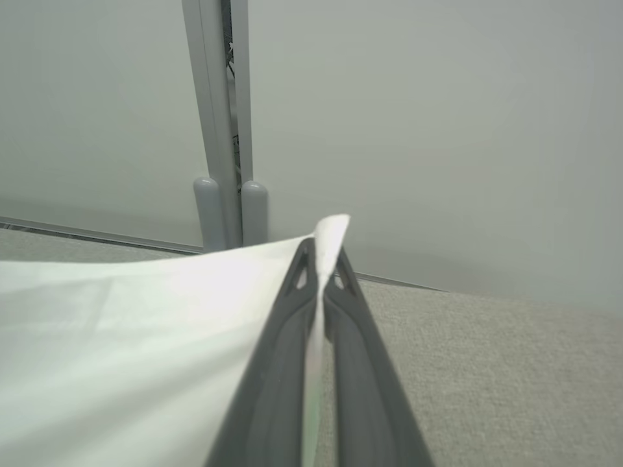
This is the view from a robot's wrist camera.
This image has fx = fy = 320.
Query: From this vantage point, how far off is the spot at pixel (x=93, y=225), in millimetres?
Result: Roughly 540 millimetres from the viewpoint.
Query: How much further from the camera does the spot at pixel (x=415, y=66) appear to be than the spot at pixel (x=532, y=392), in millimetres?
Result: 156 millimetres behind.
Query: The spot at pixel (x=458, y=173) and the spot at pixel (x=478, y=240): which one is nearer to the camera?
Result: The spot at pixel (x=458, y=173) is nearer the lens.
